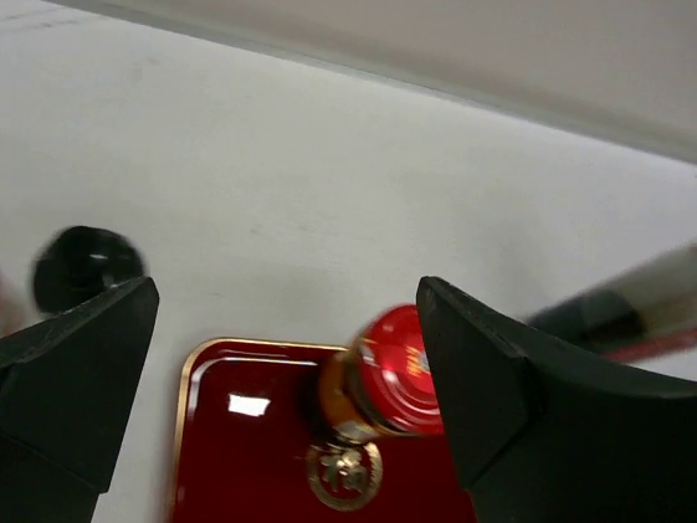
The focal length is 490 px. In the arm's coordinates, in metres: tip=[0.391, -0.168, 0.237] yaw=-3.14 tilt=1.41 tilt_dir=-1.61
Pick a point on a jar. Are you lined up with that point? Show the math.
Jar: pixel (390, 374)
Going straight down, the gripper lands at: (203, 410)
Gap right in the image ≈ 0.076 m
Gap up in the image ≈ -0.001 m
Image right, in the arm's axes = (cos(yaw), sin(yaw)) = (cos(-3.14), sin(-3.14)) = (-1.000, -0.002)
Image up, in the arm's axes = (-sin(yaw), cos(yaw)) = (0.002, -1.000)
Move = gap right × image right + gap up × image up = 0.076 × (-1.000, -0.002) + (-0.001) × (0.002, -1.000) = (-0.076, 0.001) m
New position = tip + move = (0.391, -0.168) + (-0.076, 0.001) = (0.315, -0.167) m
Distance to move = √((-0.076)² + 0.001²) = 0.076 m
Lined up (within 0.02 m)? 0.076 ≥ 0.02, so no
